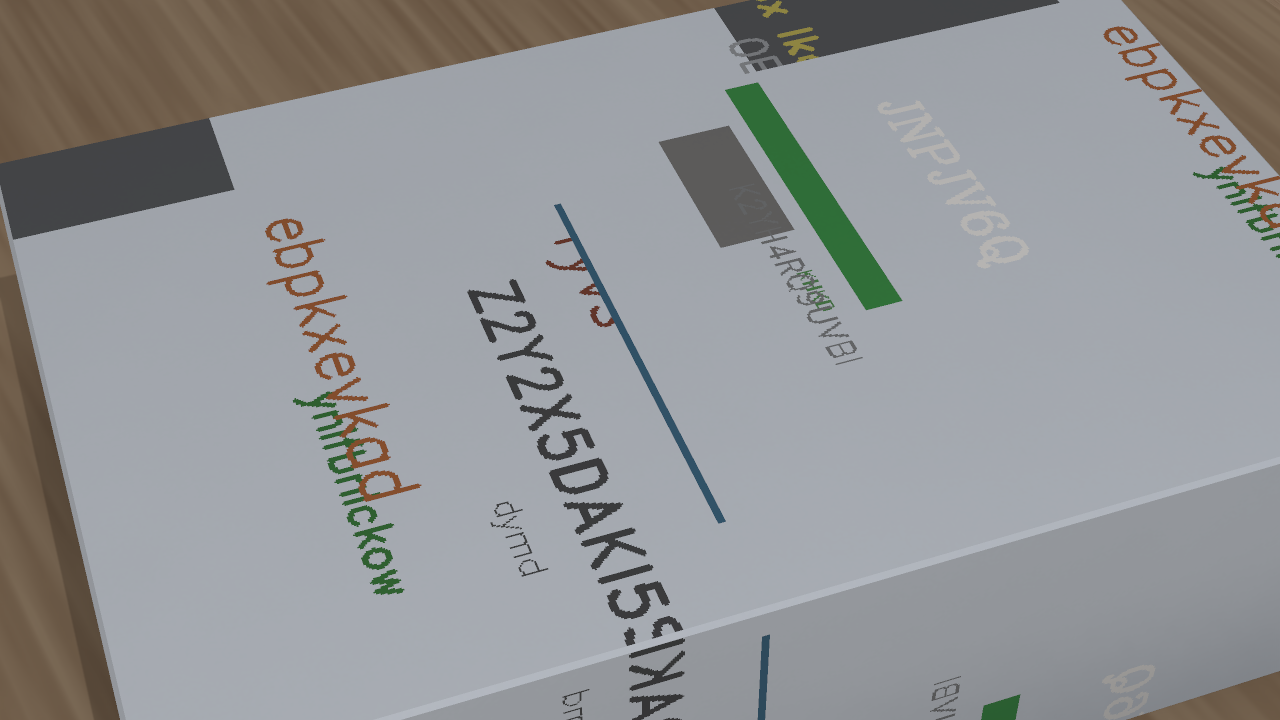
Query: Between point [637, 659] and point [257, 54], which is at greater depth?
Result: Point [257, 54]
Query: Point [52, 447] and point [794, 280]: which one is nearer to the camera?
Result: Point [794, 280]
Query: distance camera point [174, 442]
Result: About 352 millimetres
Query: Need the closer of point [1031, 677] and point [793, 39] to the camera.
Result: Point [1031, 677]
